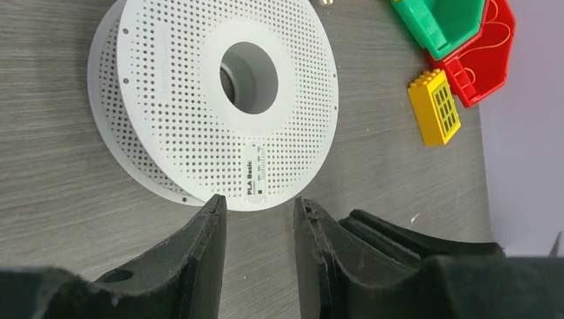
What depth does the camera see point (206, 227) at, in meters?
About 0.104 m.
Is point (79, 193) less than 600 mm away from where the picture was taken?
Yep
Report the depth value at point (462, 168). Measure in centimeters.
That's 67.4 cm.
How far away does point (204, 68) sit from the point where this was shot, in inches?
9.9 in or so.
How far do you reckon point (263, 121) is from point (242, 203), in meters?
It's about 0.064 m.
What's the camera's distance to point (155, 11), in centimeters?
Roughly 23.0 cm.
